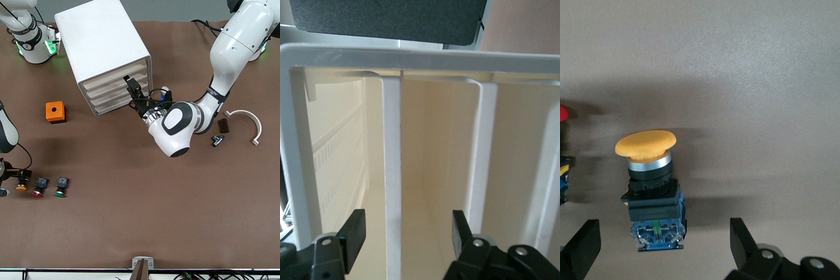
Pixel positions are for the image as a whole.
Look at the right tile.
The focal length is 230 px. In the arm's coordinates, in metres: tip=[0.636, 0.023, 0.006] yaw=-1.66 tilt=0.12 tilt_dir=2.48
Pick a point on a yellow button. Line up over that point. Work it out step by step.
Yellow button: pixel (650, 187)
Going straight down, the gripper lands at: (665, 222)
Gap right in the image ≈ -0.006 m
Gap up in the image ≈ 0.035 m
Image right, in the arm's axes = (cos(yaw), sin(yaw)) = (cos(-1.66), sin(-1.66)) = (-0.089, -0.996)
Image up, in the arm's axes = (-sin(yaw), cos(yaw)) = (0.996, -0.089)
Move = gap right · image right + gap up · image up = -0.006 · (-0.089, -0.996) + 0.035 · (0.996, -0.089) = (0.035, 0.003) m
Goal = tip + move = (0.636, 0.023) + (0.035, 0.003) = (0.671, 0.026) m
Length of the move = √(0.035² + 0.003²) = 0.035 m
Lined up before moving (within 0.02 m)? 0.035 ≥ 0.02, so no
